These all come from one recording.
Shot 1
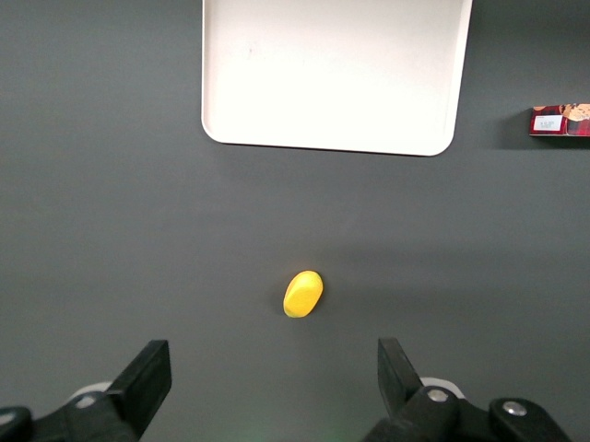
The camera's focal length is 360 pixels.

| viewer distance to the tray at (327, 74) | 52.2 cm |
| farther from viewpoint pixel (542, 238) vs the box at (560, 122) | pixel (542, 238) |
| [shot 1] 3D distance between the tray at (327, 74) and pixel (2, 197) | 55.9 cm |
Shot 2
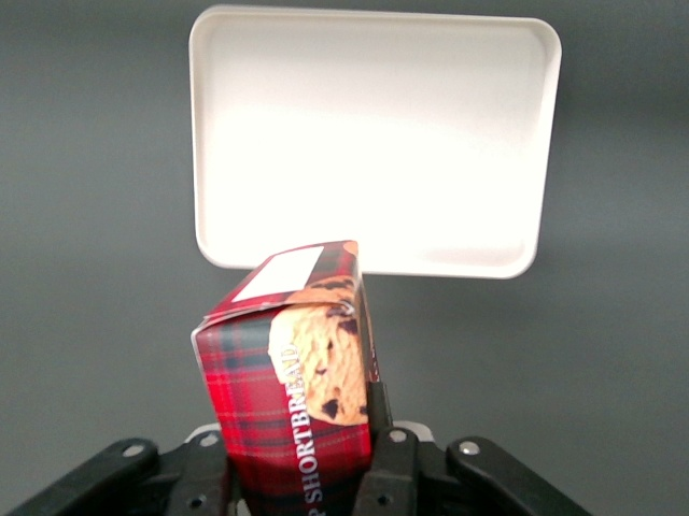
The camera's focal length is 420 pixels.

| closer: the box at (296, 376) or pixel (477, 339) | the box at (296, 376) |
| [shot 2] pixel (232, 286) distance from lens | 49.6 cm |
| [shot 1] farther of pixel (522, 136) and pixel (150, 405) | pixel (522, 136) |
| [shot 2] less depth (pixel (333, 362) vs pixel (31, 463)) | pixel (333, 362) |
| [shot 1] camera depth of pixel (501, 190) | 55.0 cm |
